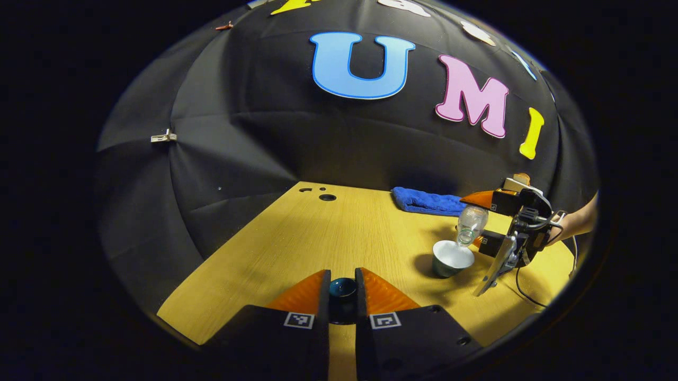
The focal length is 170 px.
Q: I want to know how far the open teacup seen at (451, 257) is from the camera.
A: 0.235 meters
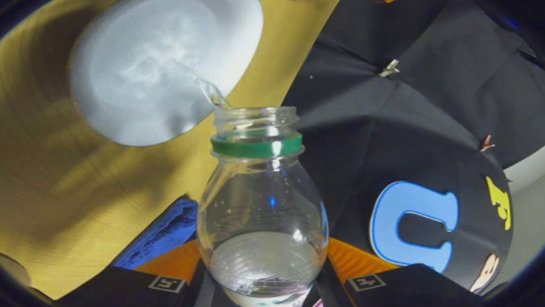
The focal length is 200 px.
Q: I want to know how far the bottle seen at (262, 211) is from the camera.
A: 0.081 meters
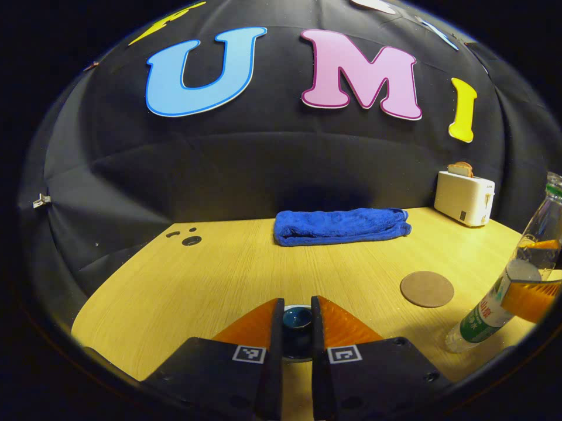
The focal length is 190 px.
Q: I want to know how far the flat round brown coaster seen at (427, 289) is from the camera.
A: 0.201 meters
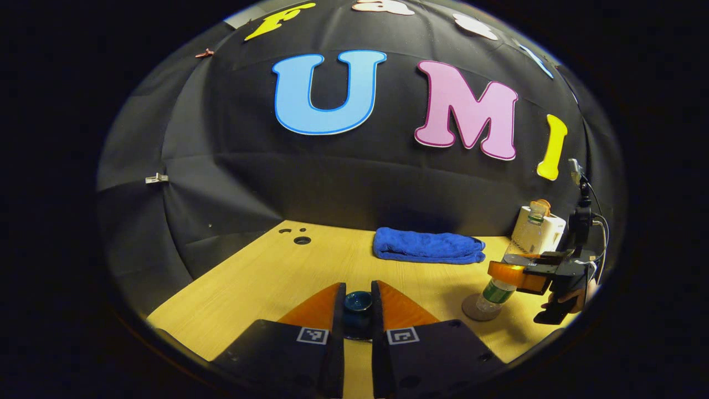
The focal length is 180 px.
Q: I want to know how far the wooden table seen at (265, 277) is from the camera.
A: 0.344 meters
